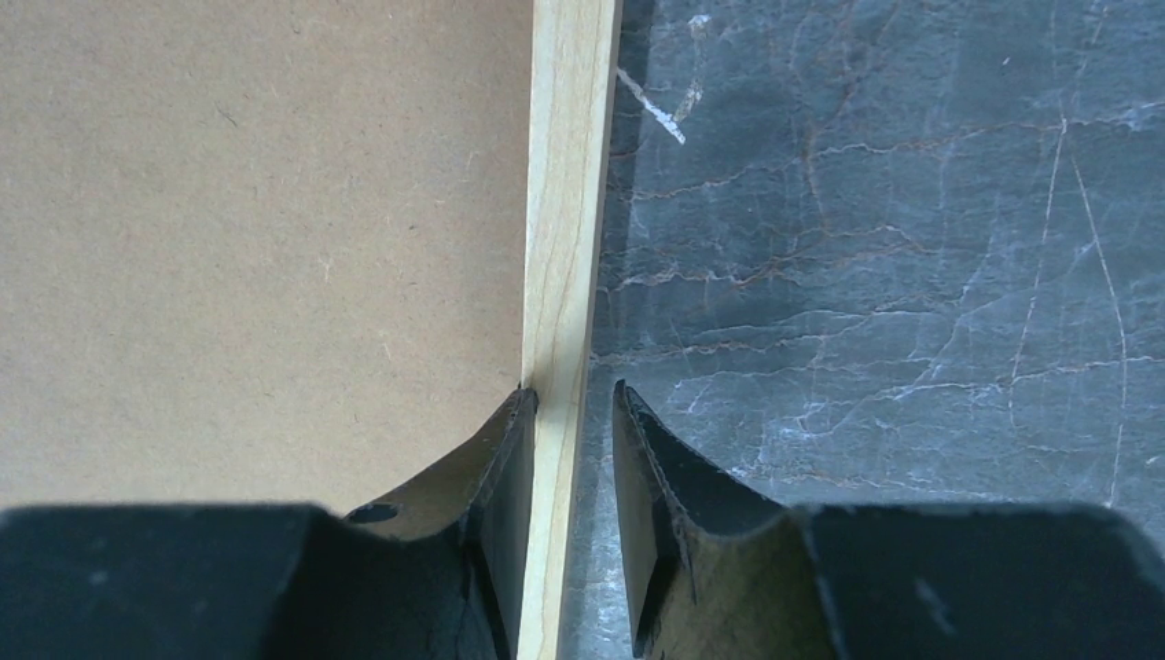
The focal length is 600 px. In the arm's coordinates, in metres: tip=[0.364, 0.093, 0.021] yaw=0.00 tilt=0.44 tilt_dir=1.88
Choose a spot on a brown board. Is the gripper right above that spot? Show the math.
Brown board: pixel (264, 150)
Going straight down, the gripper lands at: (576, 387)
Error right in the image ≈ -0.075 m
Error up in the image ≈ 0.058 m
Image right, in the arm's axes = (cos(yaw), sin(yaw)) = (cos(0.00), sin(0.00)) = (1.000, 0.000)
Image up, in the arm's axes = (-sin(yaw), cos(yaw)) = (0.000, 1.000)
Move = error right * image right + error up * image up = -0.075 * (1.000, 0.000) + 0.058 * (0.000, 1.000) = (-0.075, 0.058) m
New position = tip + move = (0.364, 0.093) + (-0.075, 0.058) = (0.289, 0.151) m
Length of the move = sqrt((-0.075)^2 + 0.058^2) = 0.095 m
Lined up (within 0.02 m)? 0.095 >= 0.02, so no
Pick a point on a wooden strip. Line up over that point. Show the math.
Wooden strip: pixel (576, 35)
Going straight down, the gripper lands at: (576, 387)
Error right in the image ≈ 0.000 m
Error up in the image ≈ 0.083 m
Image right, in the arm's axes = (cos(yaw), sin(yaw)) = (cos(0.00), sin(0.00)) = (1.000, 0.000)
Image up, in the arm's axes = (-sin(yaw), cos(yaw)) = (0.000, 1.000)
Move = error right * image right + error up * image up = 0.000 * (1.000, 0.000) + 0.083 * (0.000, 1.000) = (0.000, 0.083) m
New position = tip + move = (0.364, 0.093) + (0.000, 0.083) = (0.364, 0.176) m
Length of the move = sqrt(0.000^2 + 0.083^2) = 0.083 m
Already lined up (within 0.02 m)? 0.083 >= 0.02, so no
